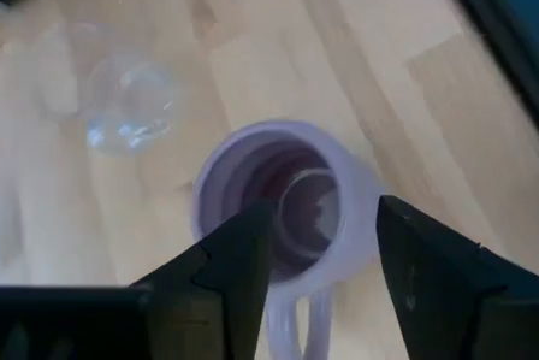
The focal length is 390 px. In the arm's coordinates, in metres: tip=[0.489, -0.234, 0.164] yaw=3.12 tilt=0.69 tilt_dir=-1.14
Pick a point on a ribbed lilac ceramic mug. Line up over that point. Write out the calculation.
Ribbed lilac ceramic mug: at (325, 207)
Spot straight below the gripper: (391, 236)
Error right in the image ≈ -0.036 m
Error up in the image ≈ 0.018 m
Image right, in the arm's axes = (cos(yaw), sin(yaw)) = (cos(3.12), sin(3.12)) = (-1.000, 0.022)
Image up, in the arm's axes = (-sin(yaw), cos(yaw)) = (-0.022, -1.000)
Move = error right × image right + error up × image up = -0.036 × (-1.000, 0.022) + 0.018 × (-0.022, -1.000) = (0.036, -0.019) m
New position = tip + move = (0.489, -0.234) + (0.036, -0.019) = (0.525, -0.253) m
Distance to move = √(0.036² + (-0.019)²) = 0.041 m
Lined up before the move (within 0.02 m)? 0.041 ≥ 0.02, so no
